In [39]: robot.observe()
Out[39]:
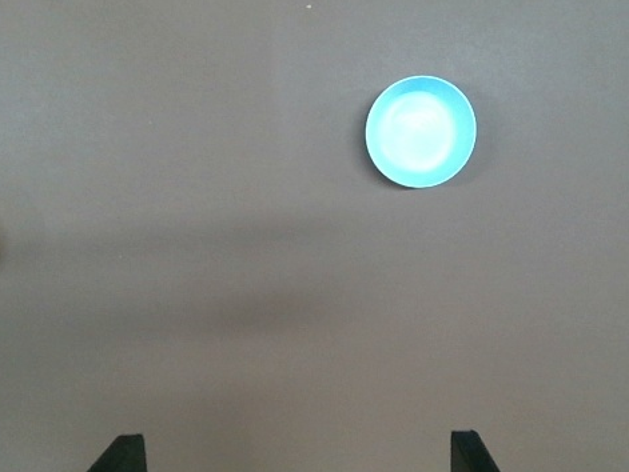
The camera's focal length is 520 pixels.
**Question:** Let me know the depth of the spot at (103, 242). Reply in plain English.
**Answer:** Relative to the camera, the spot at (103, 242) sits at a depth of 667 mm.

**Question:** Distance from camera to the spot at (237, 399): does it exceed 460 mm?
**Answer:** Yes

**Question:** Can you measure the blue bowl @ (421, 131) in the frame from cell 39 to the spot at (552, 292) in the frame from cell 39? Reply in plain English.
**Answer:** Taking depth into account, the blue bowl @ (421, 131) in the frame from cell 39 and the spot at (552, 292) in the frame from cell 39 are 260 mm apart.

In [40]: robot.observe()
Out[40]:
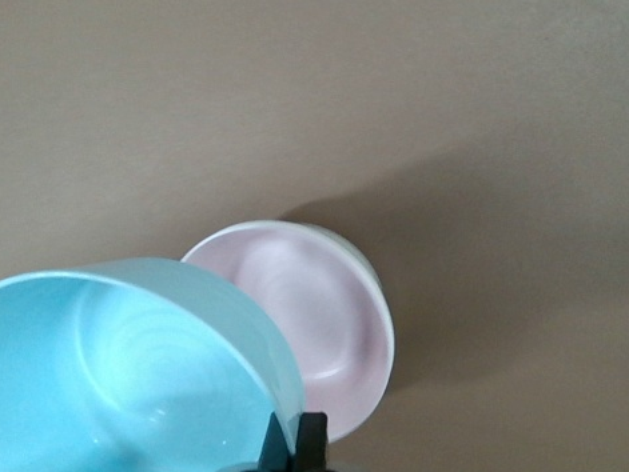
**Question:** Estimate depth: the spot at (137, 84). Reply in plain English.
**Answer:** From the lens, the spot at (137, 84) is about 292 mm away.

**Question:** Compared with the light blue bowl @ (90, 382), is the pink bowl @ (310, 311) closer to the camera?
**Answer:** No

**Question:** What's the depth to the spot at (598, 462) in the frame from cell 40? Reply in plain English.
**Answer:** The z-distance from the camera to the spot at (598, 462) in the frame from cell 40 is 273 mm.

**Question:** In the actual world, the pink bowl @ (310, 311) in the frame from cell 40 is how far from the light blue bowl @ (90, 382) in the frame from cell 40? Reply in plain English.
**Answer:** The straight-line distance between the pink bowl @ (310, 311) in the frame from cell 40 and the light blue bowl @ (90, 382) in the frame from cell 40 is 117 mm.

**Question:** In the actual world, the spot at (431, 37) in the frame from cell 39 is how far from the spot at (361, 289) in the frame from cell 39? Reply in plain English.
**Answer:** Between the spot at (431, 37) in the frame from cell 39 and the spot at (361, 289) in the frame from cell 39, the distance is 309 mm.

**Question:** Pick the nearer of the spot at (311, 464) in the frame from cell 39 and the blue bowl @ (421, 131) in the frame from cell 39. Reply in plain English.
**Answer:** Of the spot at (311, 464) in the frame from cell 39 and the blue bowl @ (421, 131) in the frame from cell 39, nearest the camera position is the blue bowl @ (421, 131) in the frame from cell 39.

